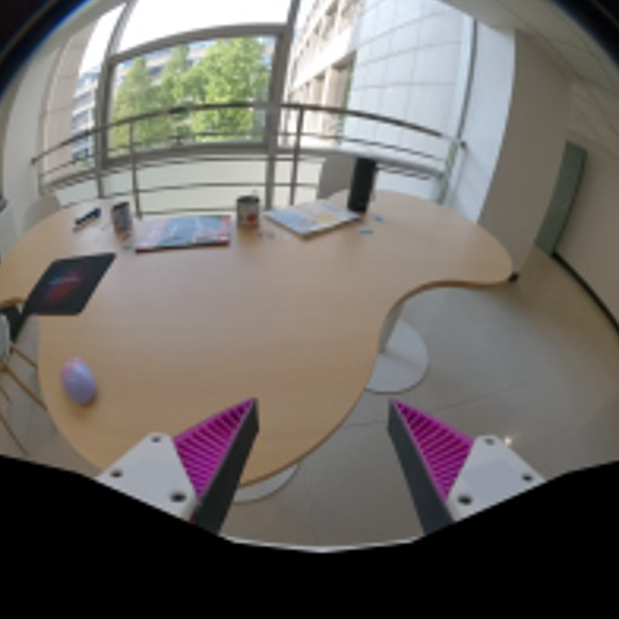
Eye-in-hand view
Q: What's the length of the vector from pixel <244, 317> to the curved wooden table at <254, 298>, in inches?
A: 2.3in
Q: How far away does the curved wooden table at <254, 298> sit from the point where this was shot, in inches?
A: 21.5in
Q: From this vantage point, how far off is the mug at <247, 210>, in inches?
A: 28.8in
